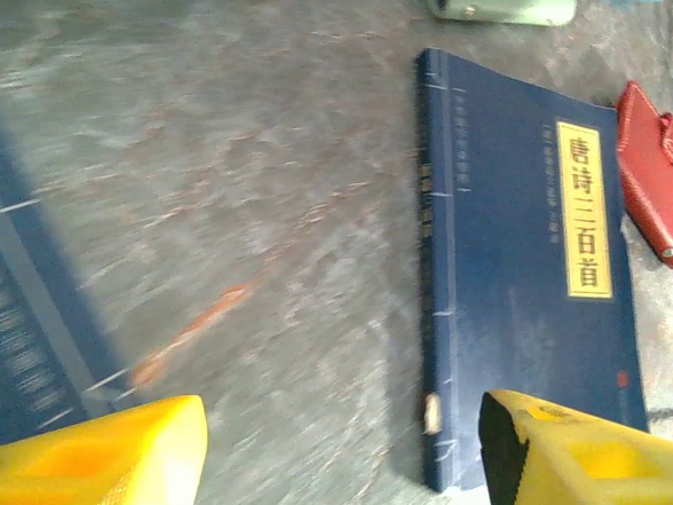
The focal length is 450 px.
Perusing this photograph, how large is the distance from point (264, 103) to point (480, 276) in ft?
0.37

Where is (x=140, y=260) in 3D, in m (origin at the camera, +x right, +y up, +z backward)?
(-0.058, -0.002, -0.132)

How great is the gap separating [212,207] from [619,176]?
22.4cm

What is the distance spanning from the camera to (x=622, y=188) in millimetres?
274

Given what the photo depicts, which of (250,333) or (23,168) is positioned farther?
(250,333)

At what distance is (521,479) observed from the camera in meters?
0.07

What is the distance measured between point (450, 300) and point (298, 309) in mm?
67

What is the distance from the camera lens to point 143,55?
5.51 inches

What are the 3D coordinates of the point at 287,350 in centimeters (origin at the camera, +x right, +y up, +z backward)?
(-1.7, -3.3, -15.3)

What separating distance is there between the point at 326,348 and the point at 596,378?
5.85 inches

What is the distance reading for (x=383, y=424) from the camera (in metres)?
0.17

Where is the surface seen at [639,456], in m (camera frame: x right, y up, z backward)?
(0.044, -0.030, -0.066)

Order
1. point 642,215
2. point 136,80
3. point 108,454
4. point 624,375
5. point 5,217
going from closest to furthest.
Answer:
point 108,454 < point 5,217 < point 136,80 < point 624,375 < point 642,215

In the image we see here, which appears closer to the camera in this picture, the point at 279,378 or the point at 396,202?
the point at 279,378

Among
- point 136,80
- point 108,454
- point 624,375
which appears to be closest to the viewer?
point 108,454

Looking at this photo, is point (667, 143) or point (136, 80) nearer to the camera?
point (136, 80)

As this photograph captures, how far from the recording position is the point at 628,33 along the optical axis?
0.33 metres

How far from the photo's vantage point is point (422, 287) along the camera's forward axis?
0.619 ft

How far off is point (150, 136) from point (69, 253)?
42 millimetres

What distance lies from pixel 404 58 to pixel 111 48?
0.12 metres

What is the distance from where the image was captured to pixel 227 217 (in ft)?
0.48

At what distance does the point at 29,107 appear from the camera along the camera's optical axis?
122mm

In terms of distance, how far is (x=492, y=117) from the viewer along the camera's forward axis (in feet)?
0.69
